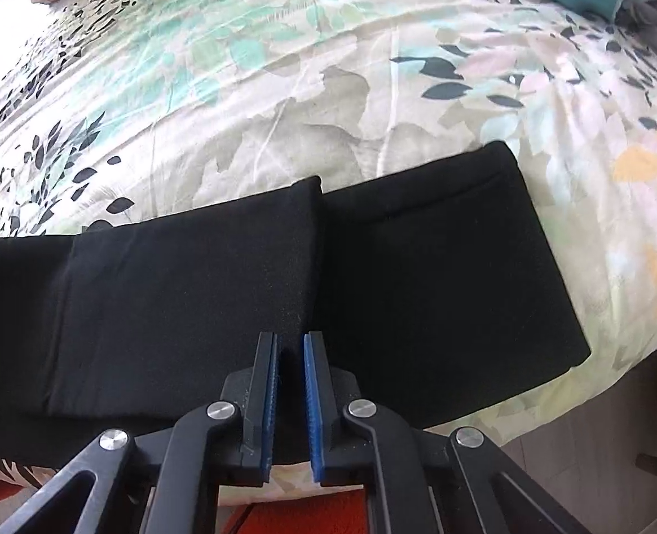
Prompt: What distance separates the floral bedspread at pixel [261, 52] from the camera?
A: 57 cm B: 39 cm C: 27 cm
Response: C

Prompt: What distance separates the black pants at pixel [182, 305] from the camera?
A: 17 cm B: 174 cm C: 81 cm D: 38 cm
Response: A

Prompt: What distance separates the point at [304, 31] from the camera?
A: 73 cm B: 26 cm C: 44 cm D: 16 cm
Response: B

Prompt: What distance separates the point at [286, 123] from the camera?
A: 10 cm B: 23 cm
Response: B

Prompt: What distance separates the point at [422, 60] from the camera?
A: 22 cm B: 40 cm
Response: A

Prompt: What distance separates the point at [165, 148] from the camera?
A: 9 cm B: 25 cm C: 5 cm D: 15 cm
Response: B

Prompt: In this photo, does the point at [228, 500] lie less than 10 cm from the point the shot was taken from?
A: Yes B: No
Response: B

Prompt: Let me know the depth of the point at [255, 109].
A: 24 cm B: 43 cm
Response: A

